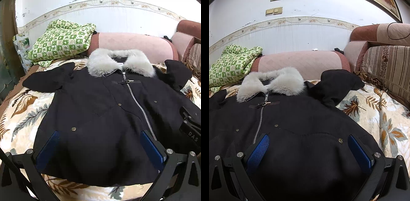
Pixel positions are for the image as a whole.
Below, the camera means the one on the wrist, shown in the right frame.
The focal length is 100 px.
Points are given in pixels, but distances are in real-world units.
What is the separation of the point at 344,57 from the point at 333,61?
13.9 centimetres

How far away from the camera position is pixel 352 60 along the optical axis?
0.711m

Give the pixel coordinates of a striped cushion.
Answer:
[403, 74]

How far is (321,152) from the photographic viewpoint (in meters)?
0.124

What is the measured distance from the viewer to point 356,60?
670mm

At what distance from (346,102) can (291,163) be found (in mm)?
299

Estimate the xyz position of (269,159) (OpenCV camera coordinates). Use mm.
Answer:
(-63, 92, 120)

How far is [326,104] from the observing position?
308 millimetres

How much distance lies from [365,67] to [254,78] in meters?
0.760

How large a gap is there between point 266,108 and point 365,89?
19.99 inches

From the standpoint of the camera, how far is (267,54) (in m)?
0.779

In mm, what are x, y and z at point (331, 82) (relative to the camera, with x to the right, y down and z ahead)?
(76, -62, 321)

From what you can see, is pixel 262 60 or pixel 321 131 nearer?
pixel 321 131

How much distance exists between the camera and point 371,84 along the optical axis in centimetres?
53.1

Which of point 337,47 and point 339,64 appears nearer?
point 339,64

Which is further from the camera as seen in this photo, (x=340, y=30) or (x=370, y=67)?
(x=340, y=30)

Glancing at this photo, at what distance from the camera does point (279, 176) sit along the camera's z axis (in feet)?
0.315

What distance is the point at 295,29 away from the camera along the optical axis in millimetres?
717
